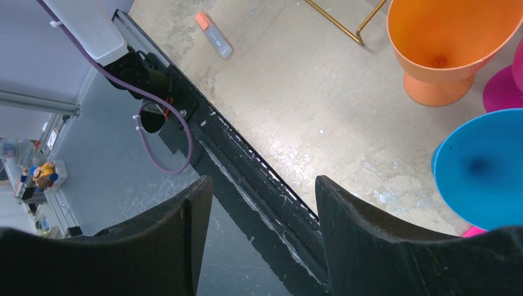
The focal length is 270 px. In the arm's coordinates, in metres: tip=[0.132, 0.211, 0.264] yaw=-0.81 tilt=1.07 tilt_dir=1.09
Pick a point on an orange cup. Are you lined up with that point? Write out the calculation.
Orange cup: pixel (449, 34)
Where the gripper would land, going straight down: (359, 176)
Gap right in the image ≈ 0.105 m
Gap up in the image ≈ 0.135 m
Image right, in the arm's axes = (cos(yaw), sin(yaw)) = (cos(-0.81), sin(-0.81)) = (0.689, -0.724)
Image up, in the arm's axes = (-sin(yaw), cos(yaw)) = (0.724, 0.689)
Move = gap right × image right + gap up × image up = 0.105 × (0.689, -0.724) + 0.135 × (0.724, 0.689) = (0.170, 0.017) m
Goal = tip + move = (0.132, 0.211) + (0.170, 0.017) = (0.302, 0.228) m
Length of the move = √(0.170² + 0.017²) = 0.171 m
Lined up (within 0.02 m)? 0.171 ≥ 0.02, so no
